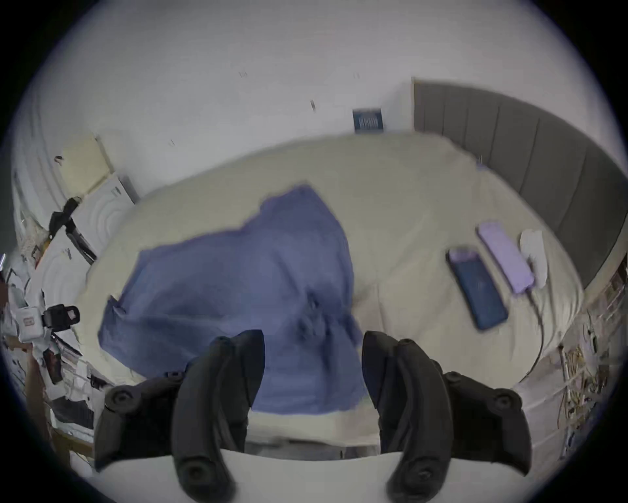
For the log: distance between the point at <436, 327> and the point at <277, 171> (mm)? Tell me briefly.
Between the point at <436, 327> and the point at <277, 171>, the distance is 651 mm.
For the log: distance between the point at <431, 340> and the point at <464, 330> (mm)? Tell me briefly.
Between the point at <431, 340> and the point at <464, 330>, the distance is 60 mm.
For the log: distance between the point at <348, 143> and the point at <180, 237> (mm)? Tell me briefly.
Between the point at <348, 143> and the point at <180, 237>, the distance is 751 mm.
